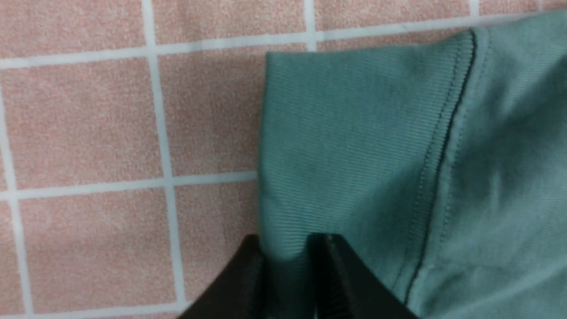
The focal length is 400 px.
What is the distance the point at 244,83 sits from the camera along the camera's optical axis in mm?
117

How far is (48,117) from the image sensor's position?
11.9cm

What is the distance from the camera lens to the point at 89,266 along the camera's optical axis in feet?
0.401

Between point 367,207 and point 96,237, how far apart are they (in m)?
0.081

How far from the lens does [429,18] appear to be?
11.4 centimetres

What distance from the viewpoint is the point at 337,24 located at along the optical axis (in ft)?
0.376

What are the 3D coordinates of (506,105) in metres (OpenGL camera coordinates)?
(0.060, 0.016, -0.109)

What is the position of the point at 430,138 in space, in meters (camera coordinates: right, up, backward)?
(0.040, 0.007, -0.110)

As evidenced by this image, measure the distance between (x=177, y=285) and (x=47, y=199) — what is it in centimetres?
4.7

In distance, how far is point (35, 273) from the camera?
0.123 metres

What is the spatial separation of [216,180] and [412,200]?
0.057 meters

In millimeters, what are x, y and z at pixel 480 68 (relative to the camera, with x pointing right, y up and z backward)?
(52, 25, -106)

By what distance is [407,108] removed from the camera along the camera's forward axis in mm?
108

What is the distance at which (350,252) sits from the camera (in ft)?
0.337

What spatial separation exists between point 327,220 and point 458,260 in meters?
0.039

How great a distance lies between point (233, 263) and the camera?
96mm

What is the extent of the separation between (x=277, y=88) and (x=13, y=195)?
86 millimetres

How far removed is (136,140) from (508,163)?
0.344 feet
